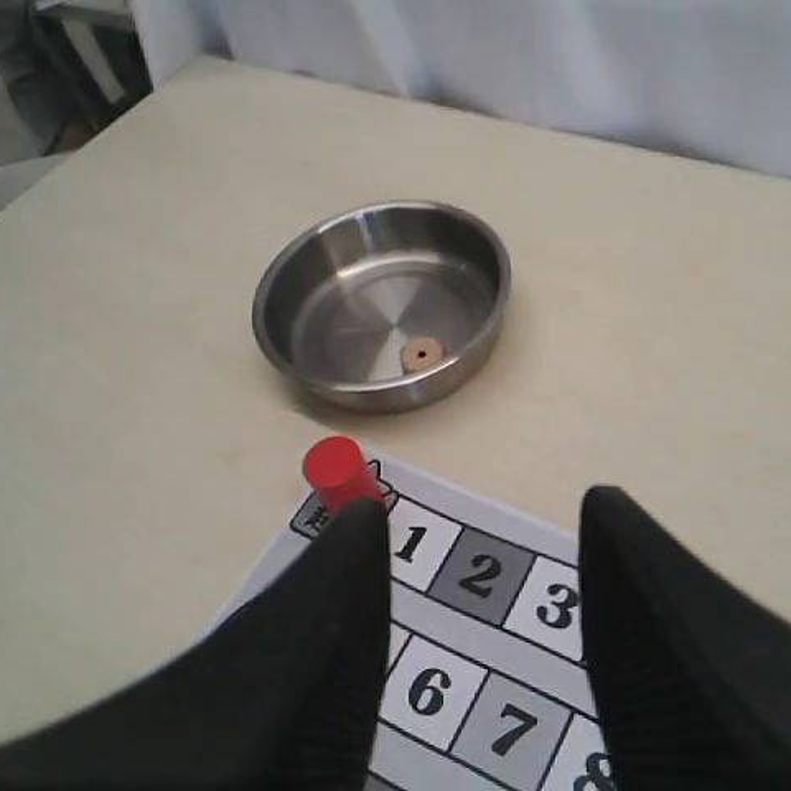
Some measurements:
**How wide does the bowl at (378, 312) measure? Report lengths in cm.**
17.0

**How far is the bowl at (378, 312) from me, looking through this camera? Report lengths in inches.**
23.4

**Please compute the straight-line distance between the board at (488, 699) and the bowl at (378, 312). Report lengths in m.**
0.285

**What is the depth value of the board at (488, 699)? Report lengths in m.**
0.411

